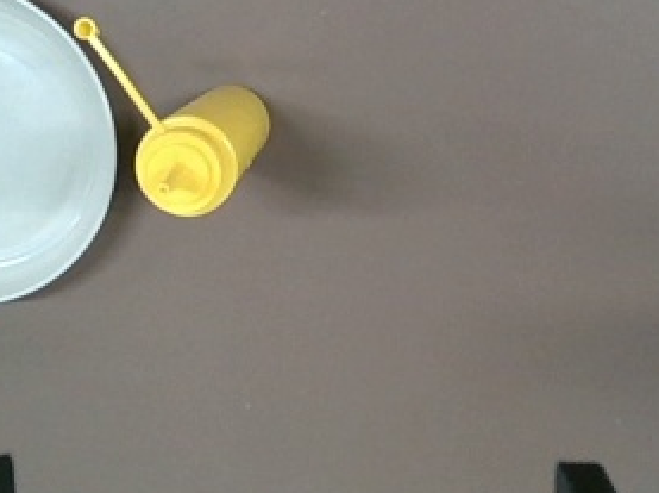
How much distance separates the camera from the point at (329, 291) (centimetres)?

58.1

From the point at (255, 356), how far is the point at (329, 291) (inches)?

2.5

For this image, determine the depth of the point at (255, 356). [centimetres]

59.6

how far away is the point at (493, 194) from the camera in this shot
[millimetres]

557

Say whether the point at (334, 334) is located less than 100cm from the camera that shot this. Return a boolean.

True

